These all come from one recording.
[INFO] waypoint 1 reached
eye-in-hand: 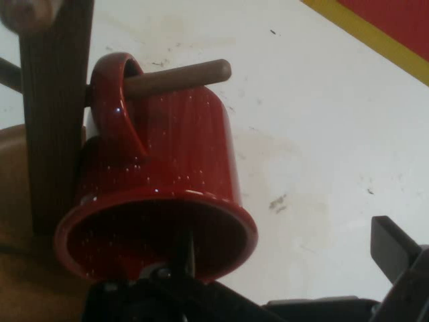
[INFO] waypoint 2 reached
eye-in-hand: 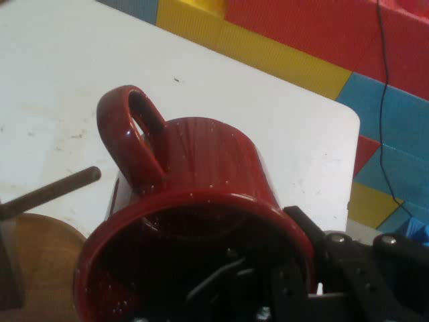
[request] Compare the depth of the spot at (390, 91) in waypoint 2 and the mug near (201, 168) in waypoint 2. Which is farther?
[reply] I think the spot at (390, 91) in waypoint 2.
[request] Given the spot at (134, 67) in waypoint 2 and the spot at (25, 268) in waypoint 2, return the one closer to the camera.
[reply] The spot at (25, 268) in waypoint 2, I think.
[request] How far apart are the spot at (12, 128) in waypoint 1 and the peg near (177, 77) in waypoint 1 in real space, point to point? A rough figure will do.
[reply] Close to 174 mm.
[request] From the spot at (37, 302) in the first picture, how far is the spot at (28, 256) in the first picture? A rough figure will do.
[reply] Just about 29 mm.
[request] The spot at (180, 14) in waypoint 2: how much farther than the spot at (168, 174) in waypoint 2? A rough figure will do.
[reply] 775 mm, approximately.
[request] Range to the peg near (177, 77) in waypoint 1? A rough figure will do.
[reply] About 168 mm.
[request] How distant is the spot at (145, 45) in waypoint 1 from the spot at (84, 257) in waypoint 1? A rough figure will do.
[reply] Close to 259 mm.
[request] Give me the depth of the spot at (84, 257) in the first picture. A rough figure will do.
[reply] I'd say 220 mm.
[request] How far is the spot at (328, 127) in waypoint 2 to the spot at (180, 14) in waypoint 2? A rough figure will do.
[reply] Straight line: 481 mm.
